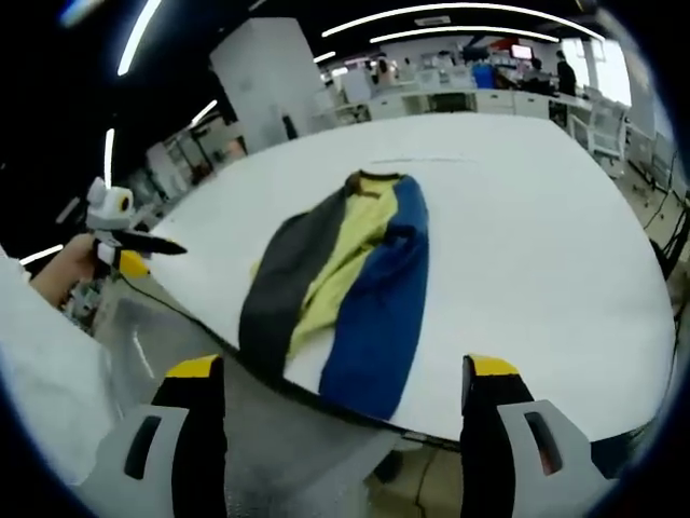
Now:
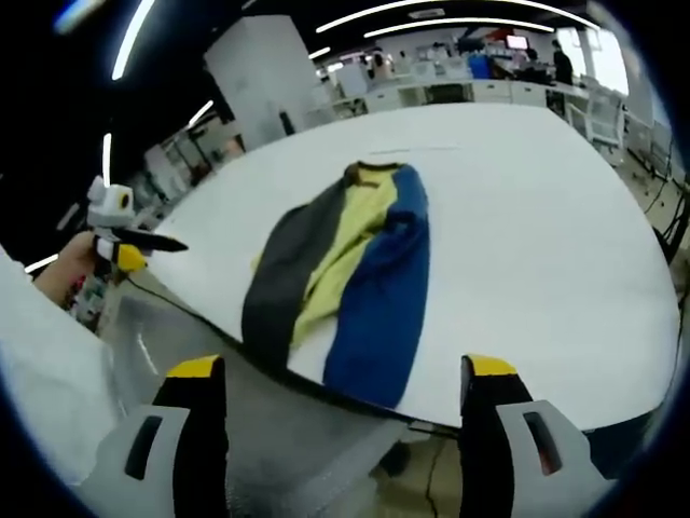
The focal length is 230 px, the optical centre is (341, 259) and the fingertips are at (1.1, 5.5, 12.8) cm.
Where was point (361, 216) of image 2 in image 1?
[361, 228]
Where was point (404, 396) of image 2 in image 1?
[398, 408]
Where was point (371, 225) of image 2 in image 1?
[371, 237]
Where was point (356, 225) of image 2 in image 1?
[356, 236]
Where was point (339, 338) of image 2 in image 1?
[335, 349]
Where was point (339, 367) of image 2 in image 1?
[335, 378]
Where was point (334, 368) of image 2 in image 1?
[330, 379]
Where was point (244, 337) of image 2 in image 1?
[241, 344]
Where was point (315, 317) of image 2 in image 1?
[312, 328]
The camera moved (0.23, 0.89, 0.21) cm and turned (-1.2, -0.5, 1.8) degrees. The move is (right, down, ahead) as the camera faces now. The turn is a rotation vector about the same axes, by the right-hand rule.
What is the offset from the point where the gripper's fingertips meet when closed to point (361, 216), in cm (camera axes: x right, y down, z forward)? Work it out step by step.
Same point in image 1: (361, 228)
Lens distortion: small
Without the rotation = (361, 228) rotated by (1.2, 0.5, -1.8) degrees = (362, 222)
Parallax in y = 222 - 216 = 6 px, too small to triangulate
Depth ~ 35.4 cm
Right of the camera = (x - centre x) * depth / focal length = (361 - 341) * 35.4 / 230 = 3.1 cm
Down from the camera = (y - centre y) * depth / focal length = (216 - 259) * 35.4 / 230 = -6.6 cm
Offset = (right, down, depth) - fingertips = (3.1, -6.6, 35.4) - (1.1, 5.5, 12.8) = (2.0, -12.1, 22.6) cm
Between the fingers? no
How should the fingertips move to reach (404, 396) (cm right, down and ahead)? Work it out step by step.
Same point in image 1: (398, 408)
Lens distortion: too large to triangulate
Depth ~ 18.4 cm
Right of the camera ~ 6.0 cm
Down from the camera ~ 13.0 cm
Offset = (right, down, depth) - fingertips = (6.0, 13.0, 18.4) - (1.1, 5.5, 12.8) = (4.9, 7.5, 5.6) cm
Between the fingers? no
